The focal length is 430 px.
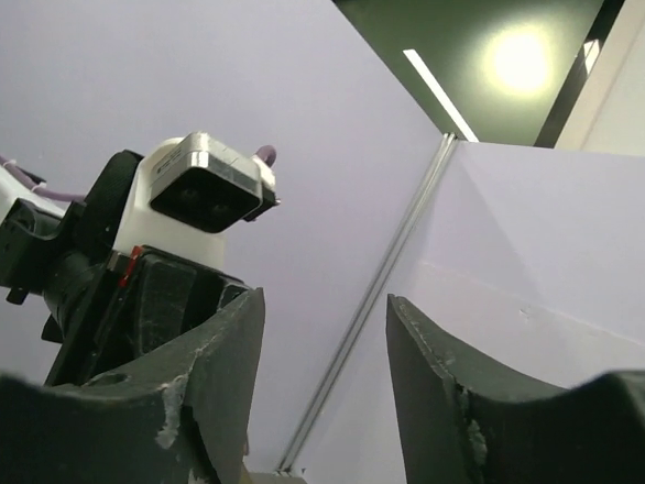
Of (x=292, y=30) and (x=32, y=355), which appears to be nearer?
(x=32, y=355)

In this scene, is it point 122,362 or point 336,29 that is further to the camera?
point 336,29

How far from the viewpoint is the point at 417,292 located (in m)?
1.012

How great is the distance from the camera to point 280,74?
807 millimetres

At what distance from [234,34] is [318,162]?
0.938 ft

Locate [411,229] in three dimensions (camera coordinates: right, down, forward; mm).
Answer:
(224, -31, 1086)

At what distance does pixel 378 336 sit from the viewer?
1035mm

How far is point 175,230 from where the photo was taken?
0.217 meters

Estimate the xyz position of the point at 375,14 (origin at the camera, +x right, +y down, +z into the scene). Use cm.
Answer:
(28.6, -121.3, 230.6)

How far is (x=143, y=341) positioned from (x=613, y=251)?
2.743 ft

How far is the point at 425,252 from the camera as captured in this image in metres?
1.043

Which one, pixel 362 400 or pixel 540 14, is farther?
pixel 540 14

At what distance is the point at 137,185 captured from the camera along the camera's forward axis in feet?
0.689

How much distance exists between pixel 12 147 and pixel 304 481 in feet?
2.909

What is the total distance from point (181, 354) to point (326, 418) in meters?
1.042

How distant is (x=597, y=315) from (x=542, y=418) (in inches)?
32.92

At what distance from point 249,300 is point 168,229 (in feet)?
0.326

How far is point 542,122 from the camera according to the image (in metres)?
1.274

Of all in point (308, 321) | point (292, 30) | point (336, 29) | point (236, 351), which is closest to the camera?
point (236, 351)

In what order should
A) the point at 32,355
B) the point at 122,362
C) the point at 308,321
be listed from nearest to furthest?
the point at 122,362, the point at 32,355, the point at 308,321

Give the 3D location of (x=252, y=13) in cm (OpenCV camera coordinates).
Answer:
(-12.1, -39.5, 75.1)

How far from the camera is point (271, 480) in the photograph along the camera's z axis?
92.4 cm

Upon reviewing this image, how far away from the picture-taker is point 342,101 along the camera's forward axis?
90.5 centimetres
